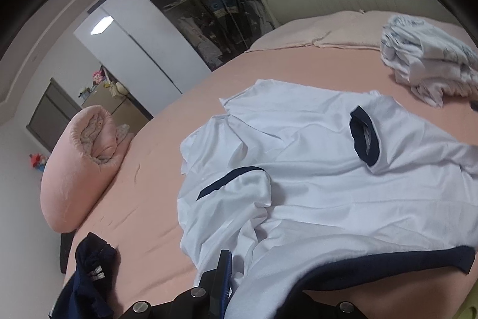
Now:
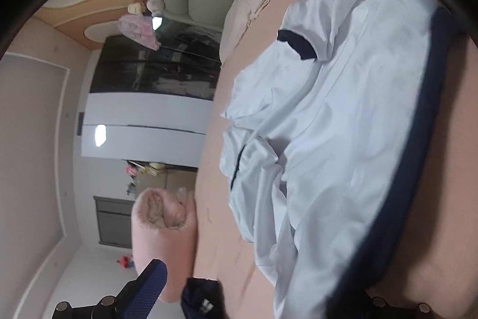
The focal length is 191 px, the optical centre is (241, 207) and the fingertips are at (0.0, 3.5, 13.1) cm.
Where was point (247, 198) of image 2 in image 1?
[215, 216]
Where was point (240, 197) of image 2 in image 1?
[210, 211]
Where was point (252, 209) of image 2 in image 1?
[213, 229]
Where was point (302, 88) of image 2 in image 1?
[332, 169]
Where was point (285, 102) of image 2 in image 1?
[308, 165]
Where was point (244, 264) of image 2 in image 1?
[158, 263]
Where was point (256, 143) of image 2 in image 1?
[262, 178]
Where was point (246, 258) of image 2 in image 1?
[165, 260]
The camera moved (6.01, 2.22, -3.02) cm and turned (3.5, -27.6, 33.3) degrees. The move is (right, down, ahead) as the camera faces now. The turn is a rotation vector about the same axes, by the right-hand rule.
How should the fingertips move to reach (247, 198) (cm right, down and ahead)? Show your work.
In image 1: (215, 216)
Lens distortion: small
Corrected for the turn = (215, 216) rotated by (-3.5, 27.6, -33.3) degrees = (318, 214)
Shift in x = 318 - 247 = 71 px
Pixels from centre = 318 - 241 = 77 px
Depth = (focal length × move right - pixels from centre × move ahead) / shift = (191 × 6.01 - 77 × (-3.02)) / 71 = (1147.91 - (-232.54)) / 71 = 1380.45 / 71 = 19.4 cm
Right of the camera = (x - centre x) × depth / focal length = (247 - 241) × 19.4 / 191 = 0.6 cm
Down from the camera = (y - centre y) × depth / focal length = (198 - 207) × 19.4 / 191 = -0.9 cm
Offset = (right, down, depth) - fingertips = (0.6, -0.9, 19.4) - (0.0, 3.5, 13.1) = (0.6, -4.4, 6.3) cm
Between the fingers? no
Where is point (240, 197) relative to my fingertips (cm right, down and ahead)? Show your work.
In image 1: (210, 211)
Lens distortion: small
Corrected for the turn = (210, 211) rotated by (-3.5, 27.6, -33.3) degrees = (311, 212)
Shift in x = 311 - 240 = 71 px
Pixels from centre = 311 - 241 = 70 px
Depth = (focal length × move right - pixels from centre × move ahead) / shift = (191 × 6.01 - 70 × (-3.02)) / 71 = (1147.91 - (-211.4)) / 71 = 1359.31 / 71 = 19.1 cm
Right of the camera = (x - centre x) × depth / focal length = (240 - 241) × 19.1 / 191 = -0.1 cm
Down from the camera = (y - centre y) × depth / focal length = (197 - 207) × 19.1 / 191 = -1.0 cm
Offset = (right, down, depth) - fingertips = (-0.1, -1.0, 19.1) - (0.0, 3.5, 13.1) = (-0.1, -4.5, 6.0) cm
Between the fingers? no
